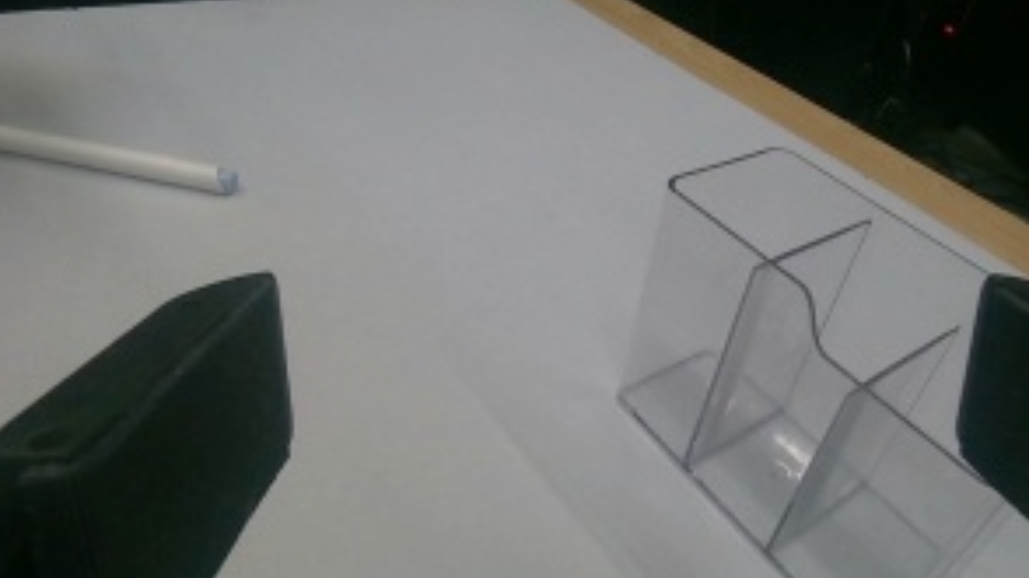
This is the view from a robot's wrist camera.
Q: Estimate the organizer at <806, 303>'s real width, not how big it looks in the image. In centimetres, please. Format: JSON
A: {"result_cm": 12.5}
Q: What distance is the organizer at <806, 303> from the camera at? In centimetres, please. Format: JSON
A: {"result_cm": 20.8}
